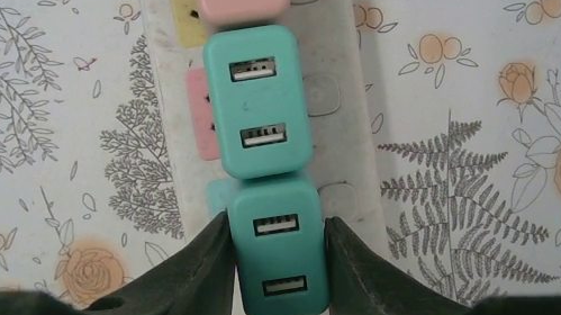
The estimated length of the teal adapter located at (253, 69) is 4.0 centimeters.
Checking the teal plug located at (276, 212) against the power strip located at (341, 170), the farther from the camera turns out to be the power strip.
Straight-line distance, the teal plug located at (276, 212) to the teal adapter located at (253, 69): 4.0 centimeters.
The breadth of the teal adapter located at (253, 69) is about 2.6 centimeters.
The depth of the teal adapter located at (253, 69) is 12.2 centimeters.
